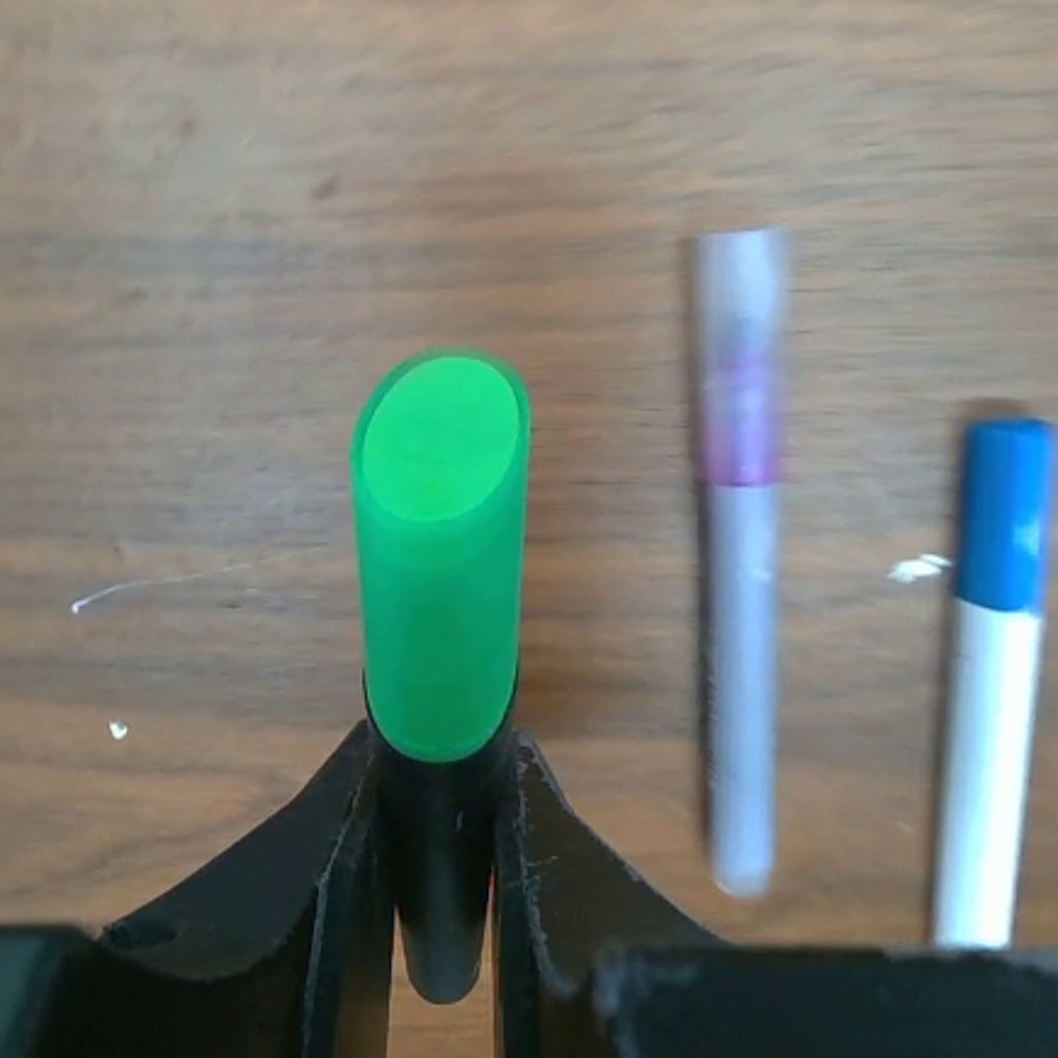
**If the white pen near (740, 266) were put where the green cap near (443, 431) is and the green cap near (443, 431) where the white pen near (740, 266) is, would the green cap near (443, 431) be moving away from the camera?**
Yes

**I want a half-size crop that excludes the white pen near (740, 266). Which half do I discard, left or right?**
Right

**To keep the blue cap near (1010, 451) in the shot while discarding one half, right or left, which half goes?**
Left

**If depth keying removed only the more distant of the white pen near (740, 266) and the green cap near (443, 431), would the green cap near (443, 431) stay in the picture?**
Yes

**If a tool must reach the blue cap near (1010, 451) from the side facing the green cap near (443, 431), is that right or left, from the camera's view?**
Left

**For someone looking through this camera's viewfinder, is the white pen near (740, 266) on their right or left?**
Right

